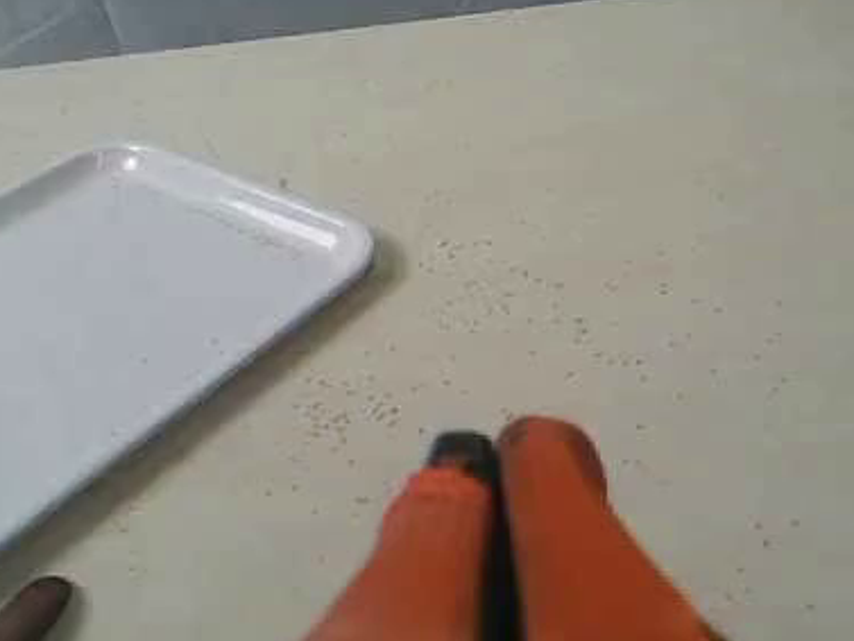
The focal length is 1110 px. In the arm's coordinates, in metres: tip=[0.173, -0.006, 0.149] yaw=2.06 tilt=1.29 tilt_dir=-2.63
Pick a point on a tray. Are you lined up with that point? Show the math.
Tray: pixel (19, 374)
Where the gripper would land if it went straight down: below the picture
Offset right in the picture ≈ -0.188 m
Offset up in the picture ≈ 0.233 m
Picture right, in the arm's axes = (cos(yaw), sin(yaw)) = (cos(2.06), sin(2.06)) = (-0.470, 0.883)
Picture up, in the arm's axes = (-sin(yaw), cos(yaw)) = (-0.883, -0.470)
Move = offset right × picture right + offset up × picture up = -0.188 × (-0.470, 0.883) + 0.233 × (-0.883, -0.470) = (-0.117, -0.276) m
New position = tip + move = (0.173, -0.006) + (-0.117, -0.276) = (0.056, -0.282) m
Distance to move = √((-0.117)² + (-0.276)²) = 0.300 m
Lined up (within 0.02 m)? 0.300 ≥ 0.02, so no
